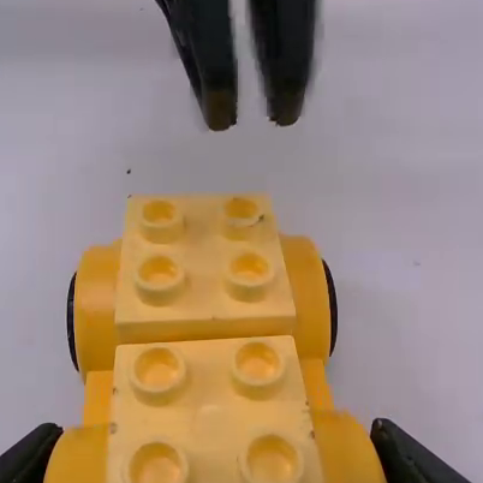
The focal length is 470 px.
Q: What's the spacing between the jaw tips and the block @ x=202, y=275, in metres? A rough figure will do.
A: The gap between the jaw tips and the block @ x=202, y=275 is about 0.04 metres.
